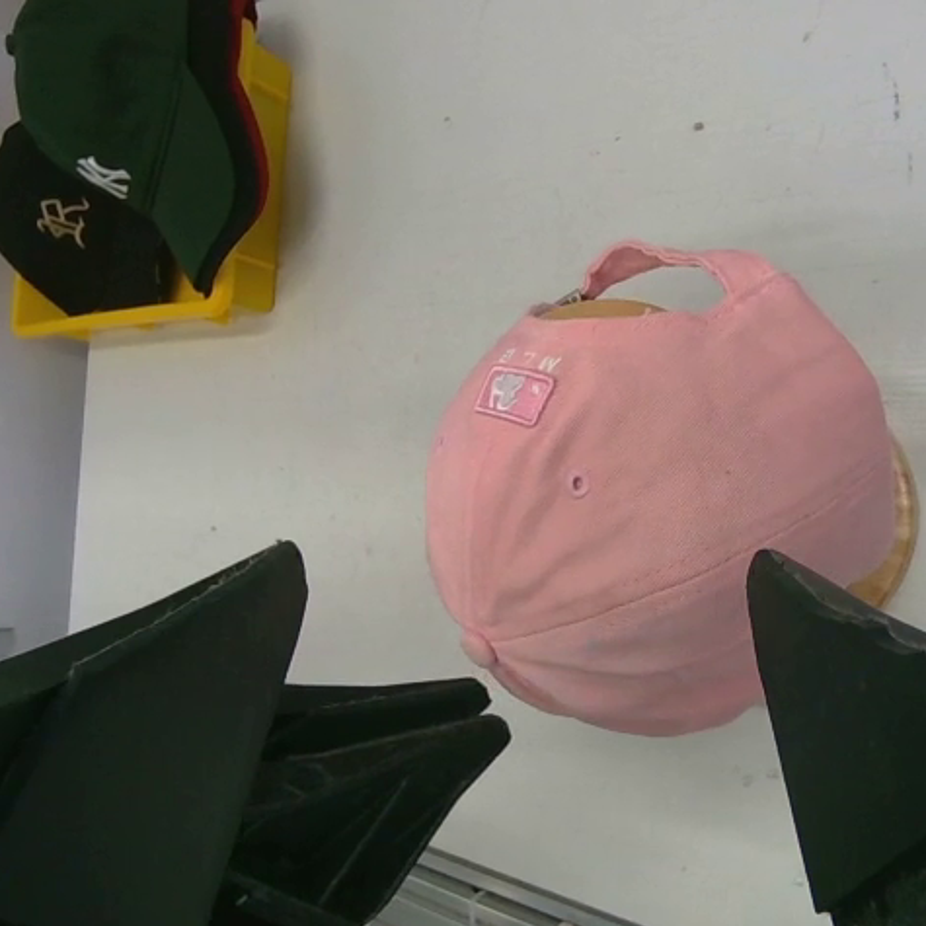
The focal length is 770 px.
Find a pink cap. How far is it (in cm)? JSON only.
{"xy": [618, 459], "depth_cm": 21.8}
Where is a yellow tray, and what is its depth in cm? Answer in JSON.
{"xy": [250, 271], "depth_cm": 63.4}
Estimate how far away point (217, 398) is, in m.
0.705
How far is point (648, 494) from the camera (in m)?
0.216
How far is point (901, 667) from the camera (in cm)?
8.7
